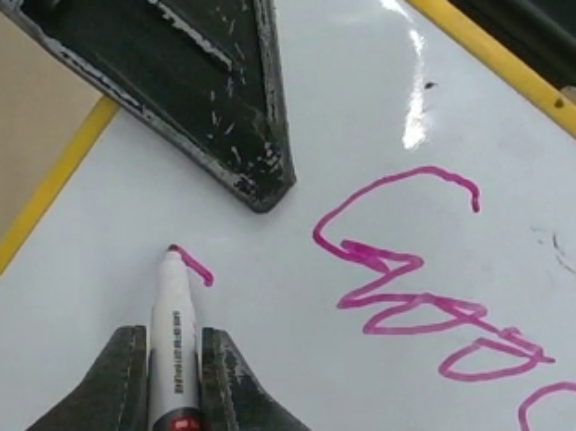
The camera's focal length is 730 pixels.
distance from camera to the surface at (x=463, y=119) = 0.185 m.
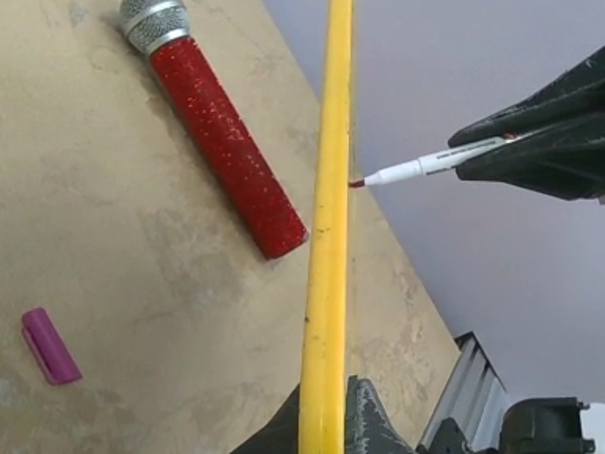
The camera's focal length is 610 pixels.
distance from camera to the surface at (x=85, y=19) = 0.485 m.
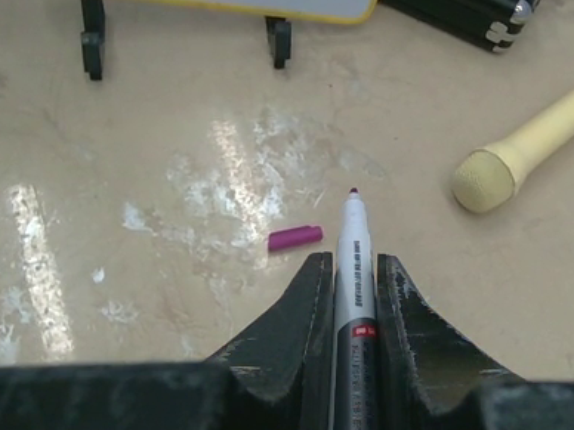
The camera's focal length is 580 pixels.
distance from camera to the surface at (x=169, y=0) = 0.466 m.
